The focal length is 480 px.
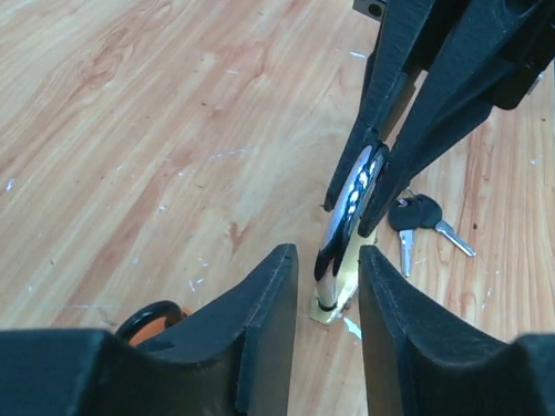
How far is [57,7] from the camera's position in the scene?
1.443ft

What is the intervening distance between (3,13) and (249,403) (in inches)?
18.48

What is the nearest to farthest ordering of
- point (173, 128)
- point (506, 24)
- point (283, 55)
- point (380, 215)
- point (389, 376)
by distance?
point (389, 376) → point (506, 24) → point (380, 215) → point (173, 128) → point (283, 55)

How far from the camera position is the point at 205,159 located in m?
0.340

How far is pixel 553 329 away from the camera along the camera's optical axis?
0.270m

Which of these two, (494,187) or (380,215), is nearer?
(380,215)

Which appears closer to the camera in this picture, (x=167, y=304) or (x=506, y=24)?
(x=506, y=24)

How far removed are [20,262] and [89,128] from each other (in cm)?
11.0

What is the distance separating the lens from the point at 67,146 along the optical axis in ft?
1.121

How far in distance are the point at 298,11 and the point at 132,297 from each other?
0.316 meters

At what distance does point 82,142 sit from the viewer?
34.5cm

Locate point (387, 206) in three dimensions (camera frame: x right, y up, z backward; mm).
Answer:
(35, 1, -148)

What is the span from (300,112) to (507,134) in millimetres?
167

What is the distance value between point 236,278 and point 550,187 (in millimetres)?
237

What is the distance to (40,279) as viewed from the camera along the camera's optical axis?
0.283 meters

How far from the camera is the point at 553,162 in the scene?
1.147 ft

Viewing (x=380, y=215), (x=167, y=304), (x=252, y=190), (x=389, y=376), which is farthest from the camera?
(x=252, y=190)

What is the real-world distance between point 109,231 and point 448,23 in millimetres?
236

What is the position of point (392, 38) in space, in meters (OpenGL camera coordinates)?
(0.033, 0.049, -0.134)

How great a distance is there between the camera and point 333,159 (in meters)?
0.343

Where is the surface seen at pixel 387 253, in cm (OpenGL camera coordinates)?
(7.0, -2.9, -29.8)

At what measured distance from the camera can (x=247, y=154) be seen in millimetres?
344

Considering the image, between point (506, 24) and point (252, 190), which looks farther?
point (252, 190)
